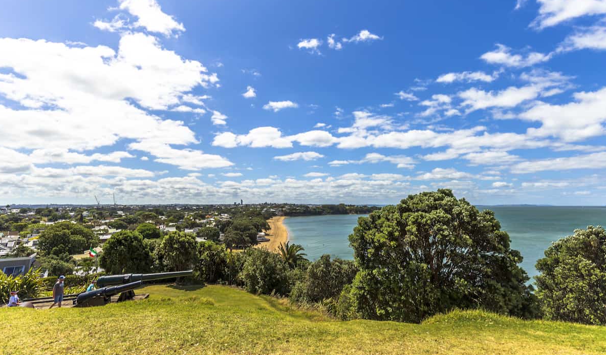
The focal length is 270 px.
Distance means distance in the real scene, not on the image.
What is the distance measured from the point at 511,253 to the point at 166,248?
3216 centimetres

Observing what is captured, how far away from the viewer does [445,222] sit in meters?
13.5

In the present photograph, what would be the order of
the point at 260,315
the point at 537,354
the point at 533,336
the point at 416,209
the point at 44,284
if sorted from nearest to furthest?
1. the point at 537,354
2. the point at 533,336
3. the point at 260,315
4. the point at 416,209
5. the point at 44,284

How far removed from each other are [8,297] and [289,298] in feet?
60.6

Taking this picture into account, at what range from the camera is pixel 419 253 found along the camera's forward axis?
14.6m

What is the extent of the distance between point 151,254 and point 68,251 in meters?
47.7

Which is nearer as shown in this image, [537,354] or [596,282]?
[537,354]

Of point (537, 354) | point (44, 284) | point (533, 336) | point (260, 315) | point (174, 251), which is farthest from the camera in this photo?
point (174, 251)

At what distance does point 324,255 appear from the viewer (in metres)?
25.4

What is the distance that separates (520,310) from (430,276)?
13.1 feet

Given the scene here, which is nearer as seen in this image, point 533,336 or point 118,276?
point 533,336

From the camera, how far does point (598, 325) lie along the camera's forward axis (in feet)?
36.0

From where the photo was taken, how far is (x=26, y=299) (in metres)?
14.7

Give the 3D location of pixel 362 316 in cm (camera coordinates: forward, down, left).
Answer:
(1524, 770, -329)

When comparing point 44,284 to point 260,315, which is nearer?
point 260,315

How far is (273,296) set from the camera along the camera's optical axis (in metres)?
26.3

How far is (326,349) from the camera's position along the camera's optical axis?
7.91 meters

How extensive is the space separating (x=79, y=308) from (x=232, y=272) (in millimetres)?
20811

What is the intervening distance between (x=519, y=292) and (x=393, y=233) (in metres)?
6.46

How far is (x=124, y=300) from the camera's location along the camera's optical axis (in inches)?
565

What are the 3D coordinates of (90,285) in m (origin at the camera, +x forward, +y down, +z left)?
(14.86, 5.73, 11.19)

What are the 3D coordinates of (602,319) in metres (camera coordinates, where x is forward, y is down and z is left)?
(13.34, 6.99, -14.72)

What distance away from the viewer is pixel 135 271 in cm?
3221
